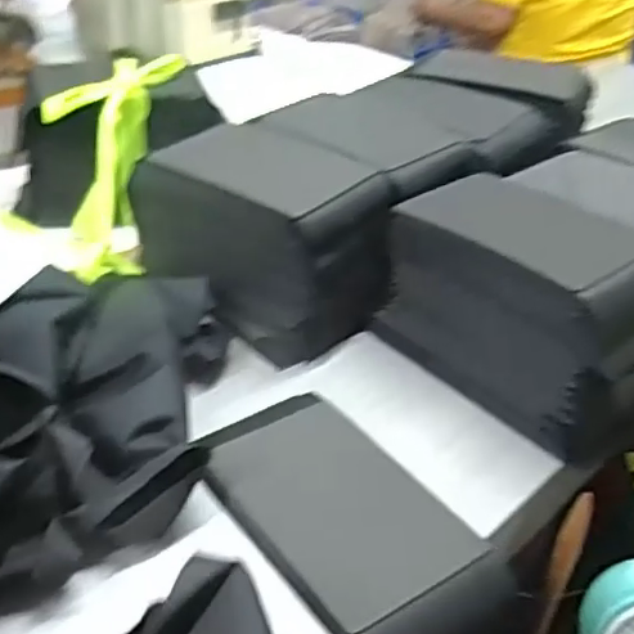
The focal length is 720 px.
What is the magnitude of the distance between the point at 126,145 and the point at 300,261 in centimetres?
33.8

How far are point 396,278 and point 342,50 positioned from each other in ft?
2.856

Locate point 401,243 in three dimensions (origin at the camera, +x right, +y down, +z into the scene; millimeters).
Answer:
(88, -78, 808)

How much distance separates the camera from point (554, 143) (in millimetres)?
1012

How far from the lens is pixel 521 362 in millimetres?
735

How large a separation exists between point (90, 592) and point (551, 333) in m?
0.470

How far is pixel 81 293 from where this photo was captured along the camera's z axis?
2.414 ft

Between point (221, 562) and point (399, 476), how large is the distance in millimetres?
235

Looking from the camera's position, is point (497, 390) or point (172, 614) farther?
point (497, 390)

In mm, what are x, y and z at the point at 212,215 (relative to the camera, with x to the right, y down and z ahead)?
(-121, -116, 828)

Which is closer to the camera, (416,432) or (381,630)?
(381,630)

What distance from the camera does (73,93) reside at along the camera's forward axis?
897 mm

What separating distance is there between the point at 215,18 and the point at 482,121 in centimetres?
65.4

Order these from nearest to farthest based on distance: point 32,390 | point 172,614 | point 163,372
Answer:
point 172,614 < point 32,390 < point 163,372

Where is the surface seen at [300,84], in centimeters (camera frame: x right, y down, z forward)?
(-3.5, -41.5, 133.1)

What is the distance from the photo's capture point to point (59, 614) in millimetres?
539

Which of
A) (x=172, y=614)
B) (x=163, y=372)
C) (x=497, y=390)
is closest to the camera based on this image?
(x=172, y=614)

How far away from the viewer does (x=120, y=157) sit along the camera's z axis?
0.941 meters

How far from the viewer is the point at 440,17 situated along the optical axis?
7.222 ft

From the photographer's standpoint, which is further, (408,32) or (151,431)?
(408,32)

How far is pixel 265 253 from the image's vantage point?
2.649 feet

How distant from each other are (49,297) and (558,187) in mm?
577

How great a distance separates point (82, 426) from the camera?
638 mm
